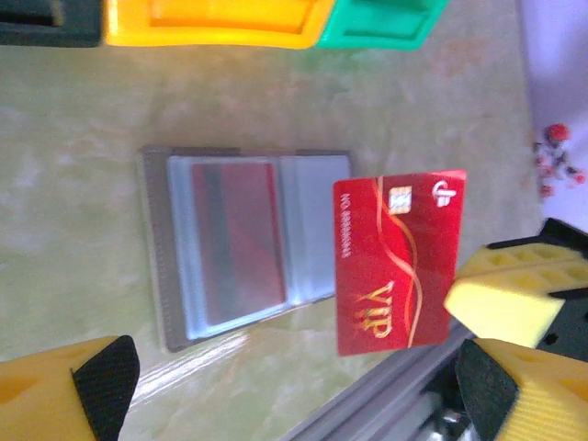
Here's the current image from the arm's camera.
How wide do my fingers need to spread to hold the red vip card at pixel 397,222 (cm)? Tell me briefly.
The real width of the red vip card at pixel 397,222 is roughly 5.3cm.
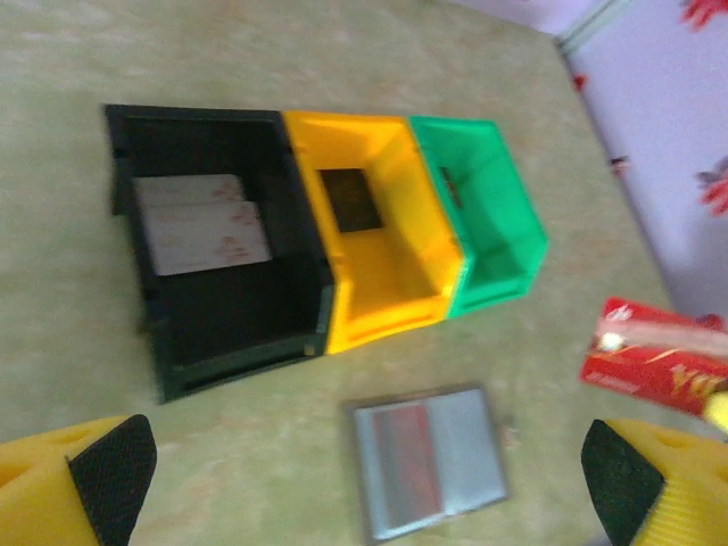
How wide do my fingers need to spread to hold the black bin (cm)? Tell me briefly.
The real width of the black bin is roughly 11.6cm.
